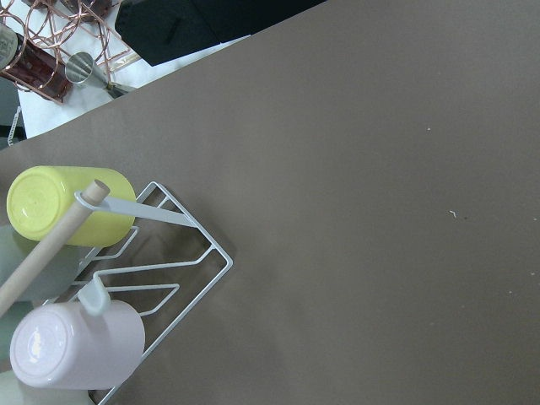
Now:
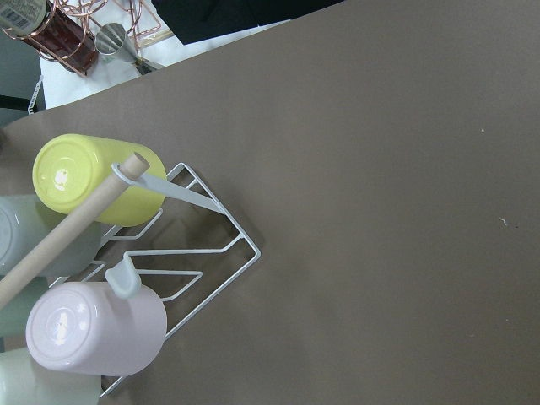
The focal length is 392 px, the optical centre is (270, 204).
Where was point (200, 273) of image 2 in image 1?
[177, 286]
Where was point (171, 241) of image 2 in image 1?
[149, 257]
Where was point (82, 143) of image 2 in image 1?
[49, 175]
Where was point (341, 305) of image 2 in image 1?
[311, 305]
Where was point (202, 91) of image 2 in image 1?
[168, 112]
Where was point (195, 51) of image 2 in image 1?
[163, 72]
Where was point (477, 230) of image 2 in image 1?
[432, 225]
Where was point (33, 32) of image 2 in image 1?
[7, 66]
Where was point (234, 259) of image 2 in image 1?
[209, 269]
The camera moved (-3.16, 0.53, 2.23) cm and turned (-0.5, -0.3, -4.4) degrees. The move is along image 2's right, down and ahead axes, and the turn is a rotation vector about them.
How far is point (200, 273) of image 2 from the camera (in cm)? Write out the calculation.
Same point in image 1: (177, 286)
Lens distortion: small
Without the rotation = (177, 286) rotated by (0.5, 0.3, 4.4) degrees = (173, 275)
Parallax in x = 173 − 200 = -27 px
Pixels from centre = 173 − 270 = -97 px
Depth = (focal length × move right − pixels from centre × move ahead) / parallax = (392 × (-3.16) − (-97) × 2.23) / (-27) = (-1238.72 − (-216.31)) / (-27) = -1022.41 / (-27) = 37.9 cm
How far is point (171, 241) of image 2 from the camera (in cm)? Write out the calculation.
Same point in image 1: (149, 257)
Lens distortion: small
Without the rotation = (149, 257) rotated by (0.5, 0.3, 4.4) degrees = (148, 244)
Parallax in x = 148 − 171 = -23 px
Pixels from centre = 148 − 270 = -122 px
Depth = (focal length × move right − pixels from centre × move ahead) / parallax = (392 × (-3.16) − (-122) × 2.23) / (-23) = (-1238.72 − (-272.06)) / (-23) = -966.66 / (-23) = 42.0 cm
